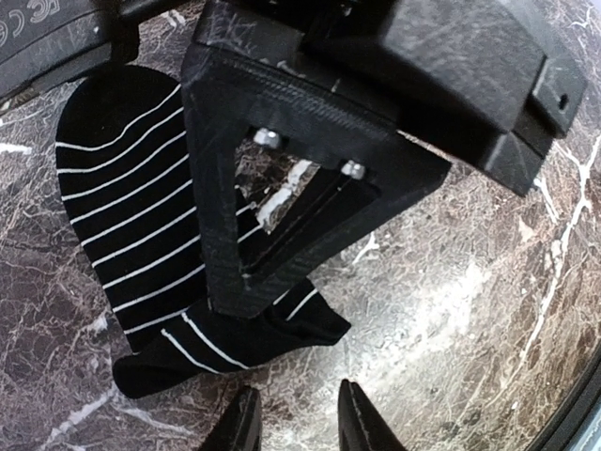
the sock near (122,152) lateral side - Left
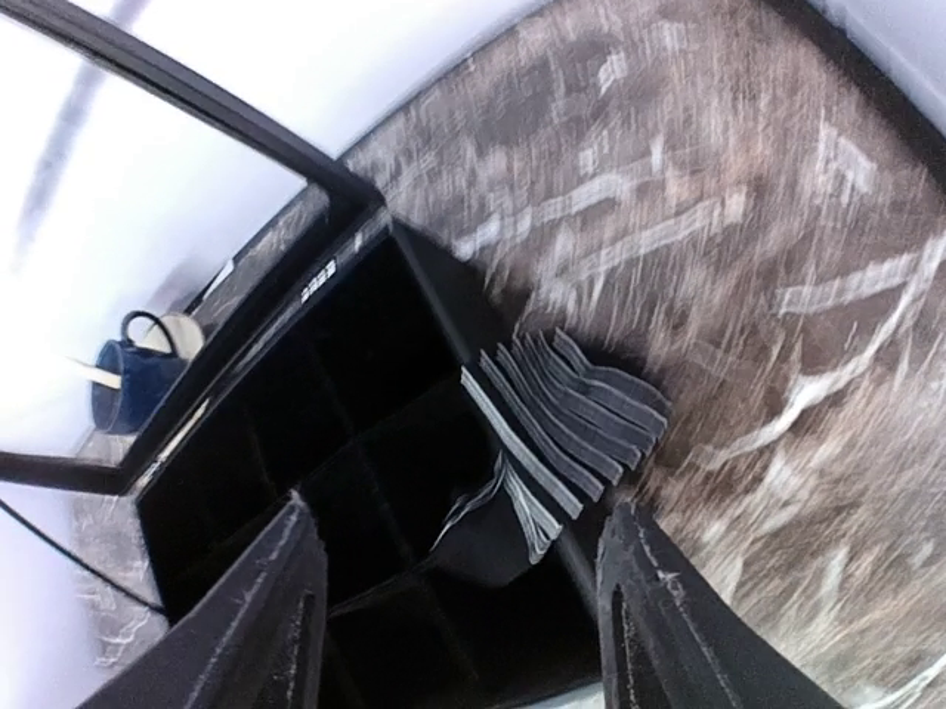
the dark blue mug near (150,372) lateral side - Left
